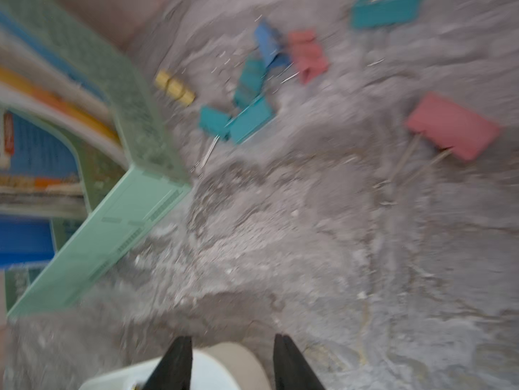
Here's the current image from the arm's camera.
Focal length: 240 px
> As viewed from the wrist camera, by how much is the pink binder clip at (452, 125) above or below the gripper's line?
6.2 centimetres up
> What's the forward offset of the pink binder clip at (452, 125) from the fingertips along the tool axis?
12.1 centimetres
